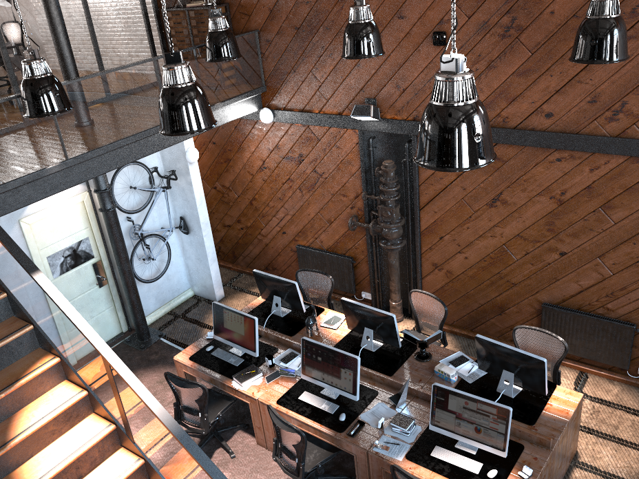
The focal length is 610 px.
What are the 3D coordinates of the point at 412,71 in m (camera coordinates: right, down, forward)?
(1.07, -1.93, 7.05)

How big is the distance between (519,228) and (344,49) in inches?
114

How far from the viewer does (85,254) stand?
833cm

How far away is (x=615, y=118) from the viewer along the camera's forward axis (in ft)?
19.7

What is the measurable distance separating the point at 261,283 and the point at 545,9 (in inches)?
174

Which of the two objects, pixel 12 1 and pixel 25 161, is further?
pixel 12 1

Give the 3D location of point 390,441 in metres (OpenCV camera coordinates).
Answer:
(0.65, 1.87, 5.65)

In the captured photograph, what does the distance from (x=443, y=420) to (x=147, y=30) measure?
6832 millimetres

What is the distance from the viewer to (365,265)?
875cm

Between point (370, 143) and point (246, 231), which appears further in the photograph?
point (246, 231)

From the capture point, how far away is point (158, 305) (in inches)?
370

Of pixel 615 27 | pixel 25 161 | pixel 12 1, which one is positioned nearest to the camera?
pixel 615 27

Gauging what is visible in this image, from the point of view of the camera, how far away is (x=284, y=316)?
769 centimetres

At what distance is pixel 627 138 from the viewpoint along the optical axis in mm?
5977

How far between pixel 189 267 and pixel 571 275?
18.4ft

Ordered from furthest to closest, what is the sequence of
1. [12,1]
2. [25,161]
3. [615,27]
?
[12,1] > [25,161] > [615,27]

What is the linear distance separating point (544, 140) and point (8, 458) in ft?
18.6

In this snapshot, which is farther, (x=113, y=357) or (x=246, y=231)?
(x=246, y=231)

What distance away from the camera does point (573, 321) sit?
279 inches

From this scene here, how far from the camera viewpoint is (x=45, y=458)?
4.41m

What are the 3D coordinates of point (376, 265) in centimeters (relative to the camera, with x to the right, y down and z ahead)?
(80, 36, 861)

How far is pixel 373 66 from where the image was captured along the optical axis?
24.0ft

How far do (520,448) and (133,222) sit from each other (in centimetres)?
578
